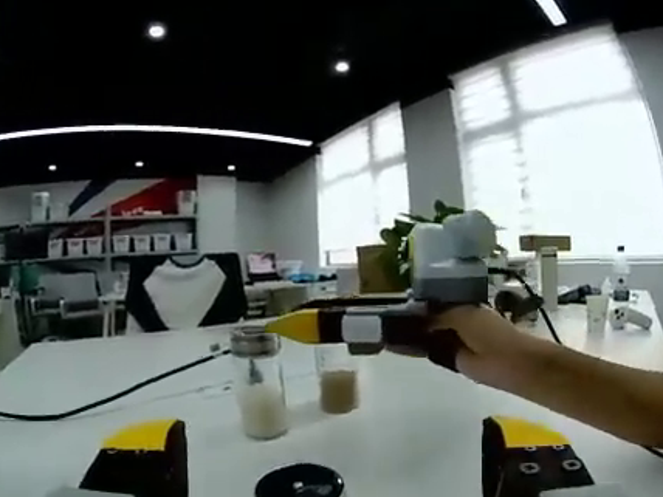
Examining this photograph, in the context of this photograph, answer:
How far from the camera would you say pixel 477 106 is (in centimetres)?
247.6

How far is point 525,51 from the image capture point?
1.99 m

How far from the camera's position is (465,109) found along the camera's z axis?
2579mm

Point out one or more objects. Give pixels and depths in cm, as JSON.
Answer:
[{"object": "white worktop", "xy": [422, 455], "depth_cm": 26.0}, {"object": "bottle", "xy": [261, 386], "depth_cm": 31.0}]

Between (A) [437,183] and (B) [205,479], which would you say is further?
(A) [437,183]

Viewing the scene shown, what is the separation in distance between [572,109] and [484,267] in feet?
8.17

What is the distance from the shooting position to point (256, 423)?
30.7 cm

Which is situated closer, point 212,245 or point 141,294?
point 141,294

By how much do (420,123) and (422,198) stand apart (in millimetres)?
772

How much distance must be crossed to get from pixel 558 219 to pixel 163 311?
97.08 inches

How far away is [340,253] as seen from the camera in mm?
4131

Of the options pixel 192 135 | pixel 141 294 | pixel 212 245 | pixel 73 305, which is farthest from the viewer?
pixel 212 245

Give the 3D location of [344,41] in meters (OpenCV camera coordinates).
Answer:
(0.112, -1.951, 2.603)

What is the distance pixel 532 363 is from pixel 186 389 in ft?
1.58

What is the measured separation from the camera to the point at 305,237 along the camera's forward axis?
4742mm

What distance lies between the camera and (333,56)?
2.85 meters

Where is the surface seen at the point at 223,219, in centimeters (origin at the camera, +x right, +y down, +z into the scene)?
(-173.6, -49.7, 506.5)

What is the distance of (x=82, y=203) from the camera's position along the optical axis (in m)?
4.05
